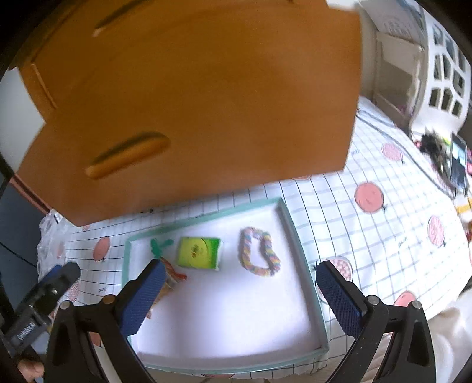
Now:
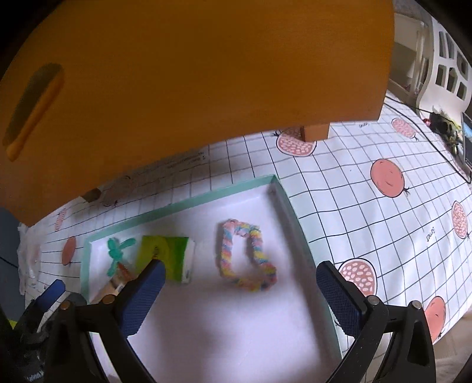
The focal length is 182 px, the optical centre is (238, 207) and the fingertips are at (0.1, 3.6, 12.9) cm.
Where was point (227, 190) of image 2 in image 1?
[246, 206]
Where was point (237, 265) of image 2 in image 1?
[254, 258]
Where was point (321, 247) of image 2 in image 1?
[312, 248]
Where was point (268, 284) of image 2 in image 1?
[275, 272]
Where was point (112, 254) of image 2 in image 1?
[154, 251]
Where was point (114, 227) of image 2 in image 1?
[153, 230]
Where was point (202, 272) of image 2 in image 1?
[228, 263]
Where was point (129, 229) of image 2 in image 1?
[169, 232]
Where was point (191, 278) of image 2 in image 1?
[221, 267]
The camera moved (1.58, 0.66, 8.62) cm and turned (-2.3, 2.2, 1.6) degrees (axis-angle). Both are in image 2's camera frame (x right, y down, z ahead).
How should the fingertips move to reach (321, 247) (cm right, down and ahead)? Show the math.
Match in image 1: (312, 248)
Lens distortion: small
With the camera's turn undone = (312, 248) rotated by (2.3, -2.2, -1.6) degrees = (304, 238)
Disparity in x = 304 - 321 = -17 px
Pixels from centre = 304 - 238 = 66 px
Depth = (focal length * move right - pixels from centre * move ahead) / disparity = (182 * 1.58 - 66 * 8.62) / (-17) = (287.56 - 568.92) / (-17) = -281.36 / (-17) = 16.6 cm
Right of the camera ~ 8.4 cm
Down from the camera ~ 4.1 cm
Offset = (right, down, depth) - fingertips = (8.4, 4.1, 16.6) - (0.1, 3.6, 12.9) = (8.3, 0.5, 3.7) cm
Between the fingers? no
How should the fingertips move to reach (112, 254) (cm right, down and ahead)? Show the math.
Match in image 1: (154, 251)
Lens distortion: too large to triangulate
Estimated depth ~ 19.5 cm
Right of the camera ~ -17.0 cm
Down from the camera ~ 6.4 cm
Offset = (right, down, depth) - fingertips = (-17.0, 6.4, 19.5) - (0.1, 3.6, 12.9) = (-17.1, 2.8, 6.6) cm
Between the fingers? no
